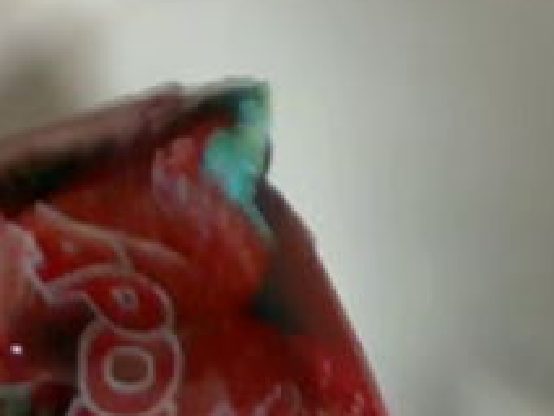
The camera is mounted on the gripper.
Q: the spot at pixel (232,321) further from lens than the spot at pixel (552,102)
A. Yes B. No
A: B
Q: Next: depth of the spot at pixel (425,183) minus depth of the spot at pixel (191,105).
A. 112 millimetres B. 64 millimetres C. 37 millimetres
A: C
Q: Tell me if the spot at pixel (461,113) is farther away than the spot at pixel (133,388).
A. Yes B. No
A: A
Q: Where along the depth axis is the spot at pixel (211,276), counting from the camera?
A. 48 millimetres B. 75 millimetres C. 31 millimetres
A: B
